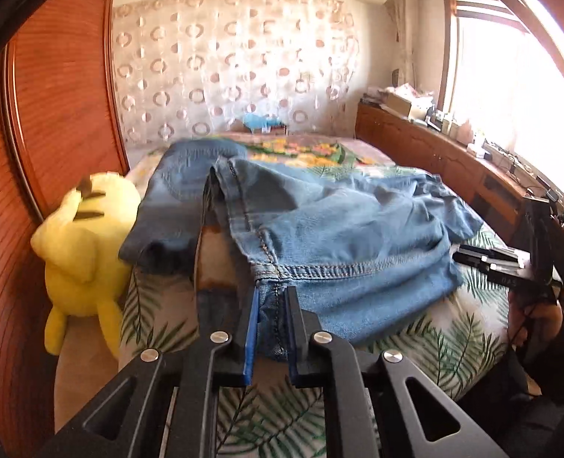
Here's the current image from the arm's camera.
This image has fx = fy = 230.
Prompt: distance camera point (87, 337)
Use centimeters.
Response: Around 30.7 centimeters.

Prompt: closest to cam between point (412, 163) and point (259, 193)?
Response: Point (259, 193).

Prompt: Under 10 centimeters from the camera, point (302, 355)? Write 1 for yes and 0 for no.
Response: 1

Prompt: What's the depth to point (195, 279)? Use centimeters.
Response: Around 17.5 centimeters.

Prompt: Depth estimate for point (132, 116), please. Use centimeters.
Response: Around 150.9 centimeters.

Prompt: camera to point (154, 202) distance pls
Use centimeters.
Response: Around 24.7 centimeters.

